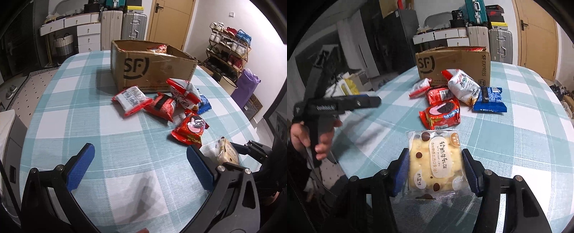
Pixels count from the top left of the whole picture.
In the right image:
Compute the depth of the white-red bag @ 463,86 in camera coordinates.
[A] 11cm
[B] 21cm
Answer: [B] 21cm
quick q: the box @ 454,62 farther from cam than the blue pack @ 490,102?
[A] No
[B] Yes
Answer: [B] Yes
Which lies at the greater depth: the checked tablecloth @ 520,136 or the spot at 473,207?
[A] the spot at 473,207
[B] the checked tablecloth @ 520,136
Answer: [B] the checked tablecloth @ 520,136
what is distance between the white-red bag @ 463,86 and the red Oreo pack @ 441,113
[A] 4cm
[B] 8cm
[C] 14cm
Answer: [B] 8cm
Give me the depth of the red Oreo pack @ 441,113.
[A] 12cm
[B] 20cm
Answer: [B] 20cm
